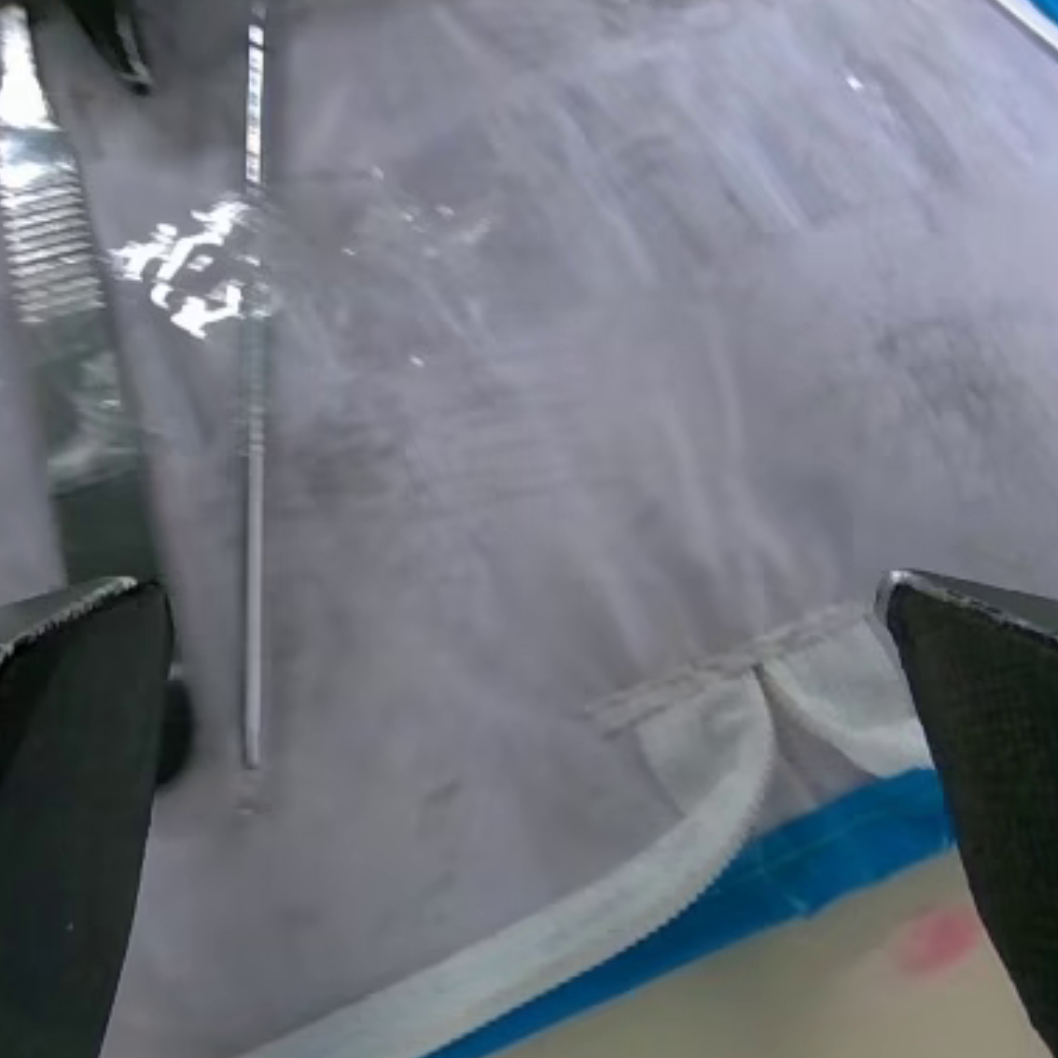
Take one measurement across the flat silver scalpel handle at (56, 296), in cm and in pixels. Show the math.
True span ≈ 1.2 cm
Opposite edges: (11, 306), (107, 286)
Span in the image = √((107 - 11)² + (306 - 286)²) = 98 px
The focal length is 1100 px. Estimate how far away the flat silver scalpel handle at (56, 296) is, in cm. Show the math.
Depth = focal length · true span / span in the image = 1100 · 1.2 / 98 = 13.5 cm
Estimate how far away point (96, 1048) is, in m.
0.077
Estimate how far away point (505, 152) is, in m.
0.148
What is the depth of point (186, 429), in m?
0.131
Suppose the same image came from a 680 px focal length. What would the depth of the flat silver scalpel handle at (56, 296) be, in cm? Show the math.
Depth = focal length · true span / span in the image = 680 · 1.2 / 98 = 8.3 cm
